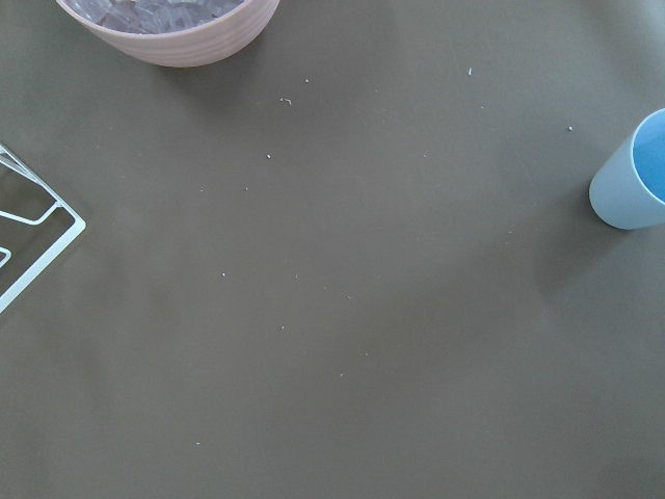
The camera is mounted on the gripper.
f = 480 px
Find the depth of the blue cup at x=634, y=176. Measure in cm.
Approximately 32.4 cm.
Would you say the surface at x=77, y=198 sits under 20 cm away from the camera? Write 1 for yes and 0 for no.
0
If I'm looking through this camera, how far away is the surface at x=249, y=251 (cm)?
Estimated at 40.2 cm.
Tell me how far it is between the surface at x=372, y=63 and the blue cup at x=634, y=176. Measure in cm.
Close to 23.4 cm.
